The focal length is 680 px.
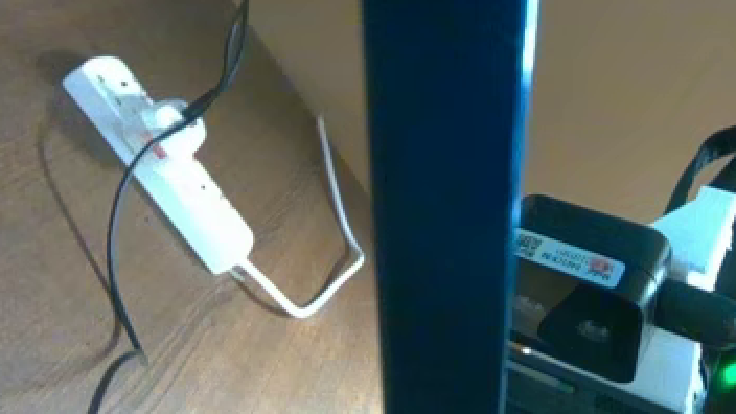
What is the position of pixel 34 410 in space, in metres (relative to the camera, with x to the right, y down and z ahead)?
(-0.196, 0.121, 0.423)

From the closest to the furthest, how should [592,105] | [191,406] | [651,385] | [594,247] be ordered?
[594,247]
[651,385]
[191,406]
[592,105]

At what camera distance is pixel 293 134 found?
916 mm

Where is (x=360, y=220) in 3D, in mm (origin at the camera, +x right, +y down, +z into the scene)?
(-8, 20, 962)

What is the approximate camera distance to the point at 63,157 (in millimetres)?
550

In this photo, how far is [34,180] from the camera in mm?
515

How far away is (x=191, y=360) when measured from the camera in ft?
1.807

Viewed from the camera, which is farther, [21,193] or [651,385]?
[21,193]

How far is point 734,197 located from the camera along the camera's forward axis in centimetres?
17.8

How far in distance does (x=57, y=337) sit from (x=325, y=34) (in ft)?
2.009

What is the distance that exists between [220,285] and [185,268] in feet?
0.136

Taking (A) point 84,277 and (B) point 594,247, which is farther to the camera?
(A) point 84,277

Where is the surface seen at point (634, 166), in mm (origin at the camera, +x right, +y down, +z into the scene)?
(371, -57, 909)

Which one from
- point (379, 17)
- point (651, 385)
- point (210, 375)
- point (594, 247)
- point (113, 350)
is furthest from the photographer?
point (210, 375)

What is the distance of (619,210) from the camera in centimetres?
93.2

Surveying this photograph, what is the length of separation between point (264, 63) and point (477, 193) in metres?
0.934

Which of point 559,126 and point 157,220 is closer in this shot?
point 157,220

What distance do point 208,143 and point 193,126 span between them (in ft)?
0.428

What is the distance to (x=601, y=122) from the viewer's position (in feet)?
2.959

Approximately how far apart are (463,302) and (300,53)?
0.958 metres

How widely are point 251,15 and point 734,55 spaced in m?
0.649

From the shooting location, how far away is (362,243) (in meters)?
0.930

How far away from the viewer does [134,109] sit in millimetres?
609
